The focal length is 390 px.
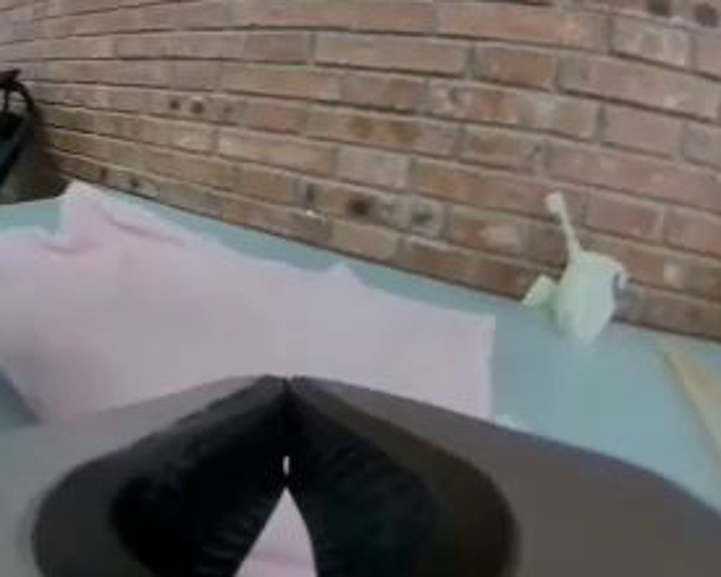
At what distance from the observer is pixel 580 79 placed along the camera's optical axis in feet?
1.510

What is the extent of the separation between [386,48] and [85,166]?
2.495 feet

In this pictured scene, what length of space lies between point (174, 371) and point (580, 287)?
1.437 ft

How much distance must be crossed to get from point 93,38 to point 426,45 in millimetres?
766

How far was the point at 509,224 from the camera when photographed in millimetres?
556

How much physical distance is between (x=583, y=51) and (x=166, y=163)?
74.4 centimetres

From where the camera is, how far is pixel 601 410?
1.204 feet

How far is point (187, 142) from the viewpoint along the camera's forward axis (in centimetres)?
66.5

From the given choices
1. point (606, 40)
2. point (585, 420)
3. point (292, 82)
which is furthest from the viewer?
point (292, 82)

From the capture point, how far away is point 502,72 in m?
0.484

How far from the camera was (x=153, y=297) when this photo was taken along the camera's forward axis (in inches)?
15.22

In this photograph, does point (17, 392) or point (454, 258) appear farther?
point (454, 258)

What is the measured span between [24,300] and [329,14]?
564 millimetres

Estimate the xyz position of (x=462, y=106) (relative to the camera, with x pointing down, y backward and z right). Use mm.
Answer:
(-247, -515, 151)

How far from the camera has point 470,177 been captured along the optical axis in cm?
54.8

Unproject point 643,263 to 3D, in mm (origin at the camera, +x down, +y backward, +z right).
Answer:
(-16, -521, 399)

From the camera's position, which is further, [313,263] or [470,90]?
[313,263]

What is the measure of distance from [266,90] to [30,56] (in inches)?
32.74

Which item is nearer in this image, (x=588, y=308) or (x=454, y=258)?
(x=588, y=308)

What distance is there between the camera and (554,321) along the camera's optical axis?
52.8cm

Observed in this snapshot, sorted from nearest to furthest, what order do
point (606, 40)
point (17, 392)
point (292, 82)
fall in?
point (17, 392) < point (606, 40) < point (292, 82)

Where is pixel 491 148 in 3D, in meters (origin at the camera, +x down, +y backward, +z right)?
(-0.187, -0.526, 0.188)

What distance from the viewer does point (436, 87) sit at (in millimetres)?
516
